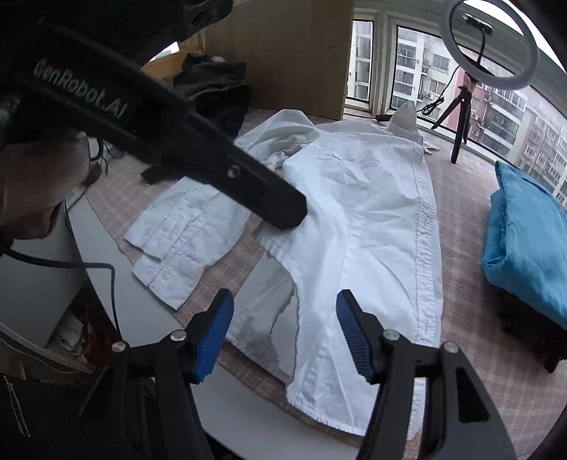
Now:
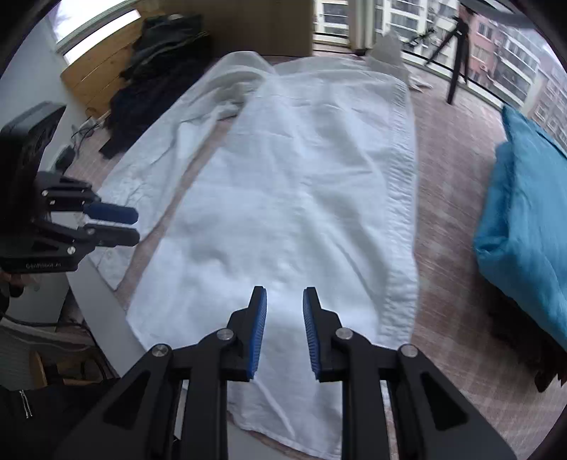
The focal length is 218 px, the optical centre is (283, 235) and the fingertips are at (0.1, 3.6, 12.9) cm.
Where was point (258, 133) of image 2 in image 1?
[318, 179]
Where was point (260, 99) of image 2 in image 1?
[316, 152]
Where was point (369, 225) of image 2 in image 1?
[403, 251]
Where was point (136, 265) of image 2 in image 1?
[204, 287]
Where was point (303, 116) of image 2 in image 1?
[350, 168]
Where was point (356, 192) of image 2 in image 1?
[392, 228]
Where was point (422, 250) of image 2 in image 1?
[448, 274]
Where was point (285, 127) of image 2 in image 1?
[339, 176]
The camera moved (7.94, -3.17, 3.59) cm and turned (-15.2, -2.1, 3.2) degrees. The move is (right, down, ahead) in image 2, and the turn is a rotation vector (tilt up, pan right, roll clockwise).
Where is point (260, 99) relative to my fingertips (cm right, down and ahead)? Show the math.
In image 1: (316, 152)
Lens distortion: too large to triangulate
Depth: about 22.8 cm
Right of the camera: about -2.8 cm
Down from the camera: about -16.6 cm
Offset = (right, down, depth) - fingertips = (-2.8, -16.6, 22.8) - (0.1, 3.6, 12.9) = (-2.9, -20.2, 9.9) cm
If I closed now, would that point be between the fingertips? no
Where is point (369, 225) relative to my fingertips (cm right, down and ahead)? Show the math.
In image 1: (403, 251)
Lens distortion: too large to triangulate
Depth: about 16.5 cm
Right of the camera: about 6.9 cm
Down from the camera: about -0.8 cm
Offset = (right, down, depth) - fingertips = (6.9, -0.8, 16.5) - (0.1, 3.6, 12.9) = (6.8, -4.4, 3.6) cm
If I closed now, would that point be between the fingertips? no
